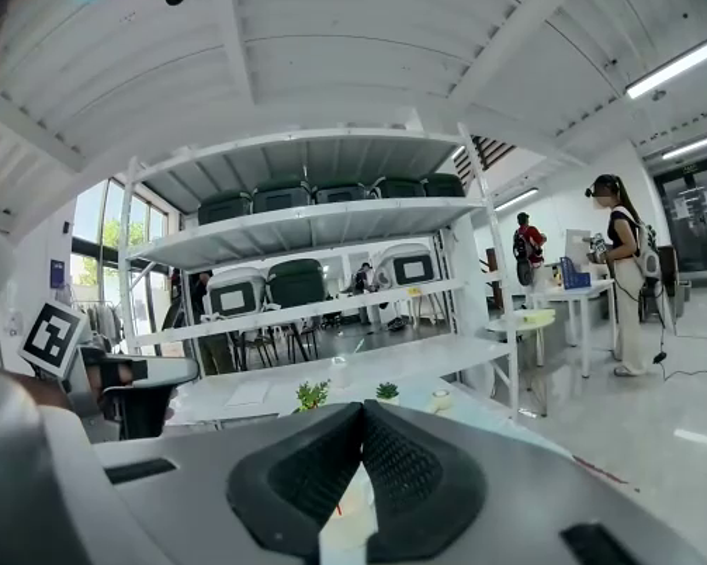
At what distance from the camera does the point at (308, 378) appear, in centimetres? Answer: Roughly 105.6 centimetres.
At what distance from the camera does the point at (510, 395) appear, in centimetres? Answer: Roughly 98.3 centimetres.
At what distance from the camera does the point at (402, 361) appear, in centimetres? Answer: Roughly 109.9 centimetres.
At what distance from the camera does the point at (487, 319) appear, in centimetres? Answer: Roughly 146.2 centimetres.
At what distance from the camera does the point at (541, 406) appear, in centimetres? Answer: Roughly 107.5 centimetres.
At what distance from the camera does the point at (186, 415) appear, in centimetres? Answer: Roughly 71.5 centimetres.
